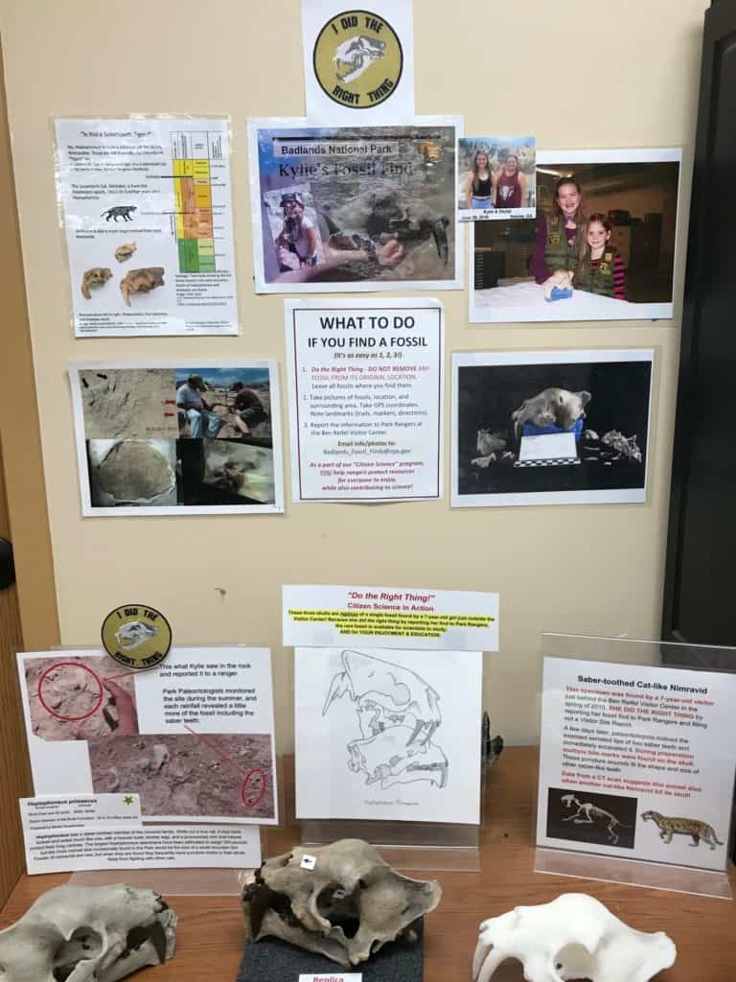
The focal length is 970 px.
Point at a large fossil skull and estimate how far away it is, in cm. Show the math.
Location: (336, 901)
Edge pixels: (242, 898), (439, 901)
Span in pixels = √((439 − 242)² + (901 − 898)²) = 197 px
Real span ≈ 21.0 cm
Depth = focal length × real span ÷ span in pixels = 970 × 21.0 ÷ 197 = 103.4 cm
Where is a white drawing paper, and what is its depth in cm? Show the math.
Location: (387, 734)
Edge pixels: (297, 718), (478, 751)
Span in pixels = √((478 − 297)² + (751 − 718)²) = 184 px
Real span ≈ 22.2 cm
Depth = focal length × real span ÷ span in pixels = 970 × 22.2 ÷ 184 = 117.0 cm
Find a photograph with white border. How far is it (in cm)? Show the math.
Location: (584, 243)
Edge pixels: (468, 315), (678, 186)
Span in pixels = √((678 − 468)² + (315 − 186)²) = 246 px
Real span ≈ 30.3 cm
Depth = focal length × real span ÷ span in pixels = 970 × 30.3 ÷ 246 = 119.5 cm
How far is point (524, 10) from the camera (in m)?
1.132
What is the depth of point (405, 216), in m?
1.178
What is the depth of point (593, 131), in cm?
116.6
